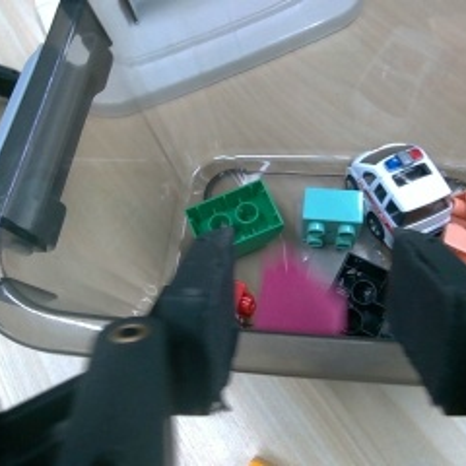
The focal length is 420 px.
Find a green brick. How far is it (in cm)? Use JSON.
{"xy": [241, 208], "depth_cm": 23.9}
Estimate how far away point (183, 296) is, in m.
0.073
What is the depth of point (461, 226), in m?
0.234
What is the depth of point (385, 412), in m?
0.215
